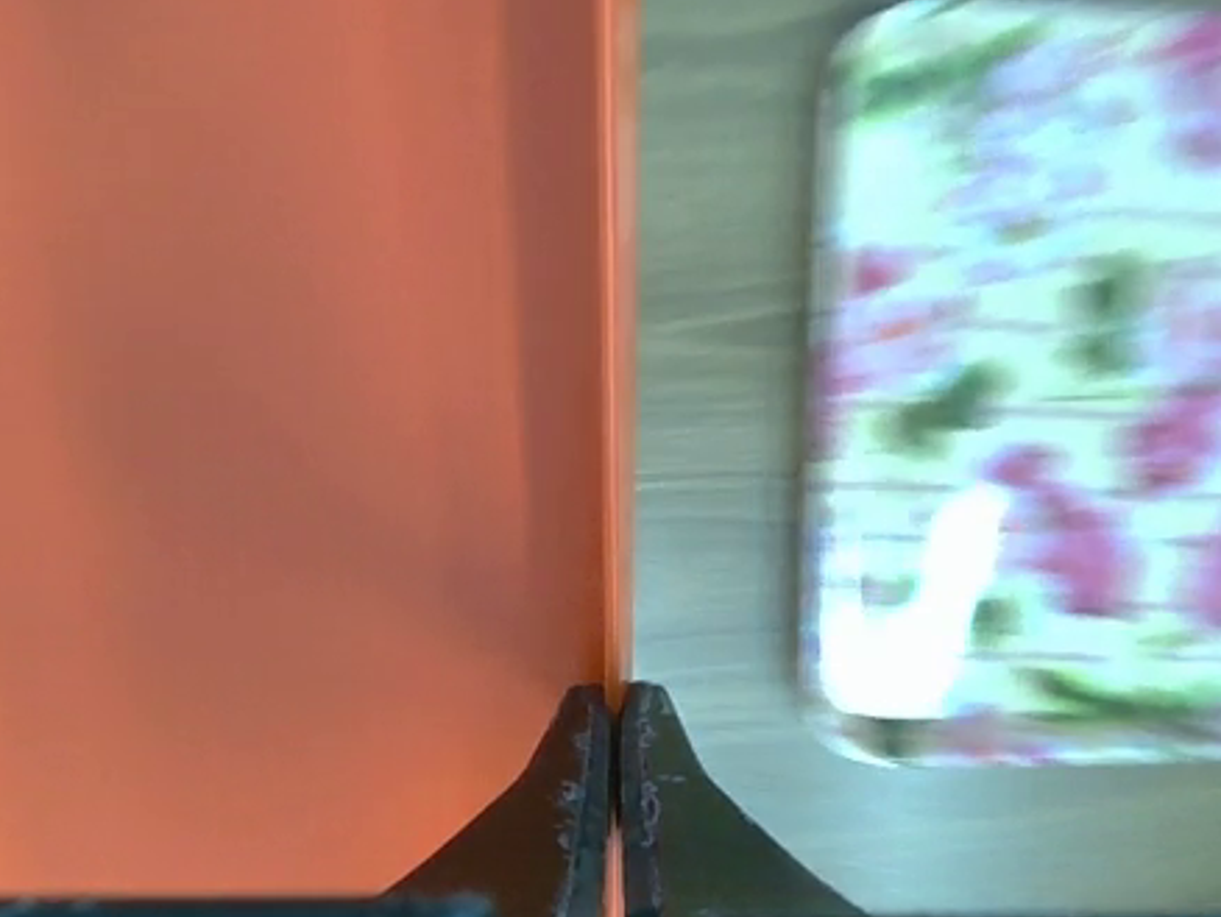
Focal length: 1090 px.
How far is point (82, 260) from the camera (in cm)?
14.9
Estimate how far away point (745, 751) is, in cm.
33.3
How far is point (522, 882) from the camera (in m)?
0.081
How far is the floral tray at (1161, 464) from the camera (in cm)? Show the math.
Actual size ≈ 22.2 cm
Edge pixels: (1155, 9), (1155, 759)
Size in the image = 759 − 9 = 750 px
Distance from the camera = focal length × actual size ÷ size in the image = 1090 × 22.2 ÷ 750 = 32.3 cm
